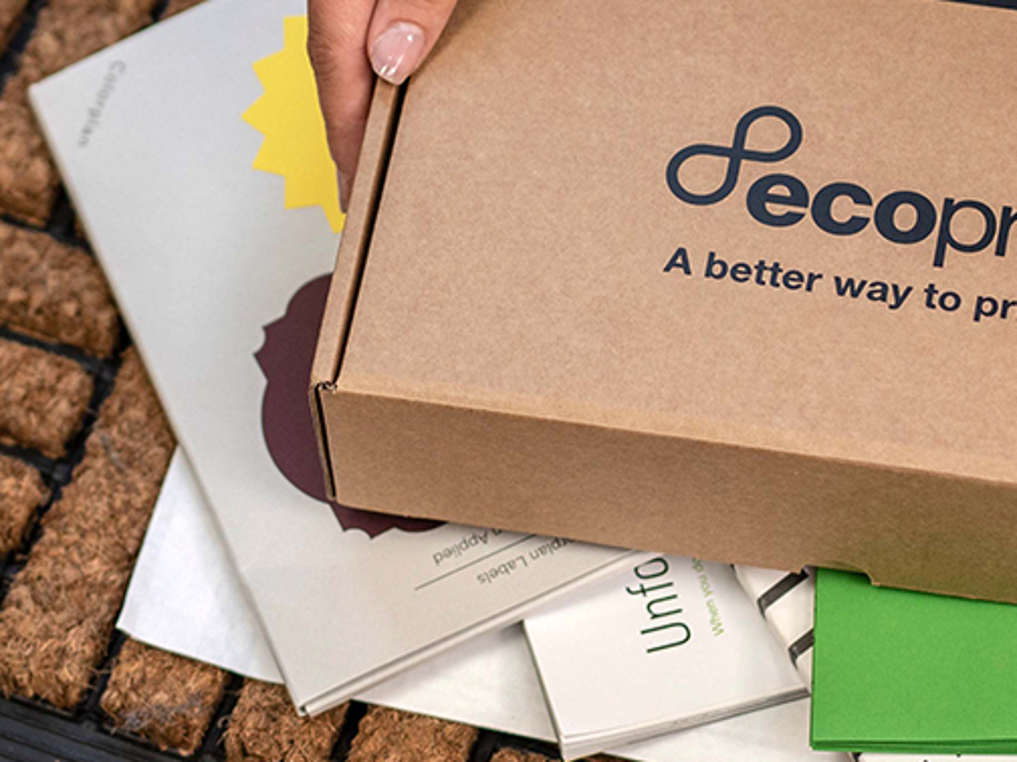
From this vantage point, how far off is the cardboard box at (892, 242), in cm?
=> 88.6
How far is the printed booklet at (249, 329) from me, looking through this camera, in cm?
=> 101.3
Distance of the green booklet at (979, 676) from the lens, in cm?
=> 93.1
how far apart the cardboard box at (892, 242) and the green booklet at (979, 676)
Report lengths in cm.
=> 14.6
